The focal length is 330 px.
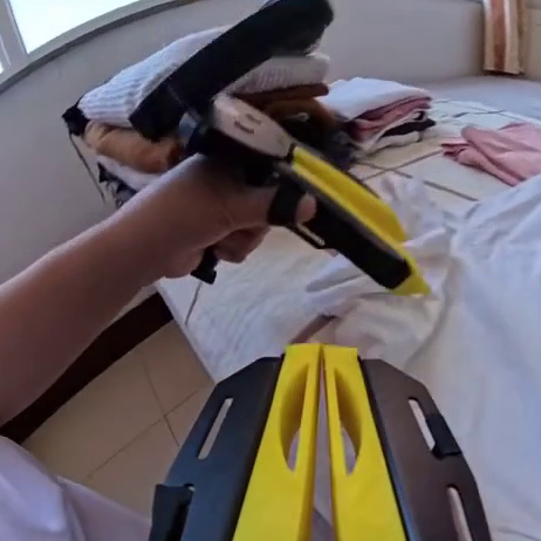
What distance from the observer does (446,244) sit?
29.6 centimetres

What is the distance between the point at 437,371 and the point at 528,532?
0.396 feet

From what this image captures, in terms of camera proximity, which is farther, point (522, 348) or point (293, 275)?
point (293, 275)

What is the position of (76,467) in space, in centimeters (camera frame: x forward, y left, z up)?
(99.2, 77.8, -65.8)

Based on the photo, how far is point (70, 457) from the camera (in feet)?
3.425

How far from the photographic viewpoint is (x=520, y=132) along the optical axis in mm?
488

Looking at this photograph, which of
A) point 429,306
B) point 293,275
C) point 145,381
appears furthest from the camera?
point 145,381

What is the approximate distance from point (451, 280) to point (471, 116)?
0.724 metres

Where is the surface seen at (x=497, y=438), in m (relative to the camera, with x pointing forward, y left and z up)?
(0.146, -0.136, -0.091)

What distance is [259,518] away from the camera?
5.5cm

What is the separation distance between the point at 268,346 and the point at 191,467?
22.7 centimetres

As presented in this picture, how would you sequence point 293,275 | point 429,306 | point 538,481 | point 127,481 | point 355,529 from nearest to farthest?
point 355,529
point 538,481
point 429,306
point 293,275
point 127,481

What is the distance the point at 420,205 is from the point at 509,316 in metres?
0.203

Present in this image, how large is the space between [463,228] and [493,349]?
0.552 ft

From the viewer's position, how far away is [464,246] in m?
0.296

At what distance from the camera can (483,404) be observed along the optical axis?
166 mm

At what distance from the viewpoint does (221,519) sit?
0.181ft

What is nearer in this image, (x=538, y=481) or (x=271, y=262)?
(x=538, y=481)

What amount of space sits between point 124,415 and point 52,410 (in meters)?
0.529

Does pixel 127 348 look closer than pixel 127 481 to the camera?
No

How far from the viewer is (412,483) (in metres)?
0.057

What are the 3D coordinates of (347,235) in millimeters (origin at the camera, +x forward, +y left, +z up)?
(181, -41, 20)

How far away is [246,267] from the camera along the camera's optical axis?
1.267ft
